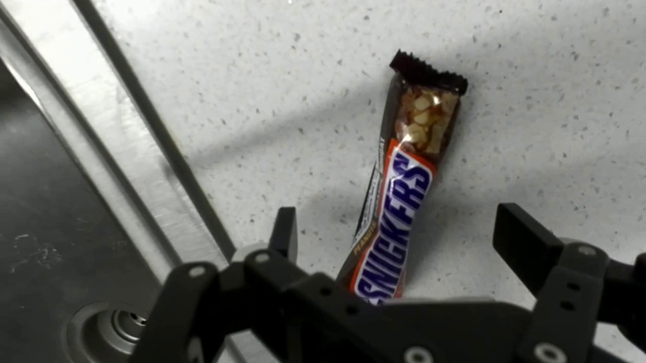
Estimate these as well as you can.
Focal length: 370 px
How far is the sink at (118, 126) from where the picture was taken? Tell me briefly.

The camera is separated from the sink at (118, 126) by 17.0 centimetres.

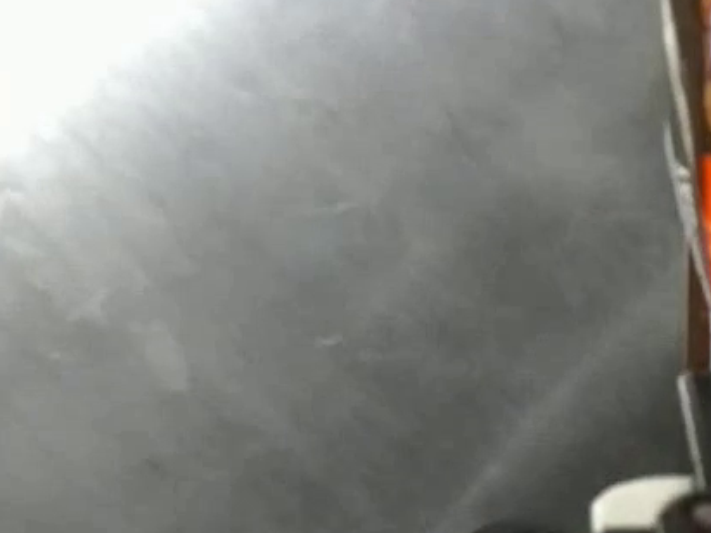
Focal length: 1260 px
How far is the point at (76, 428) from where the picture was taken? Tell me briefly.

The camera is separated from the point at (76, 428) by 20.0 centimetres.

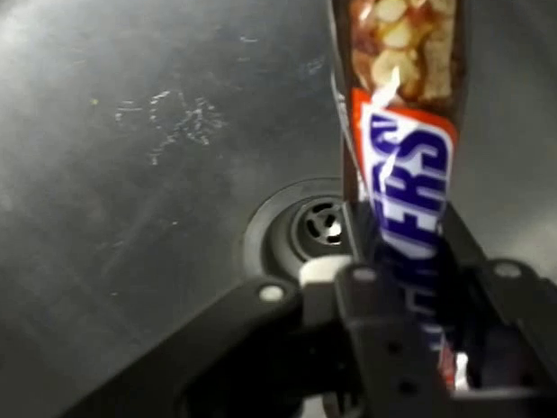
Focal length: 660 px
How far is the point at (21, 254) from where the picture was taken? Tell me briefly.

The camera is separated from the point at (21, 254) by 42.1 centimetres.

